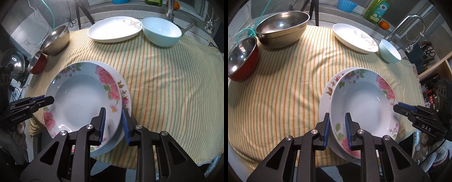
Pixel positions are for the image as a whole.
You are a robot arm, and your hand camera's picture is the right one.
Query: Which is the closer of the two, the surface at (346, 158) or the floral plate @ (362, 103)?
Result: the surface at (346, 158)
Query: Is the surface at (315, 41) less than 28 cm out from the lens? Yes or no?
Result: yes
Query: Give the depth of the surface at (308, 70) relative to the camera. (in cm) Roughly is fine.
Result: around 17 cm
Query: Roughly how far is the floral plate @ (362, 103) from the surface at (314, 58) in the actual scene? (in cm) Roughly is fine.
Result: around 15 cm
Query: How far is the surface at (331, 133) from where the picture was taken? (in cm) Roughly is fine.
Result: around 11 cm
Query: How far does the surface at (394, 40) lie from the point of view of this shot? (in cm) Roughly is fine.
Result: around 45 cm
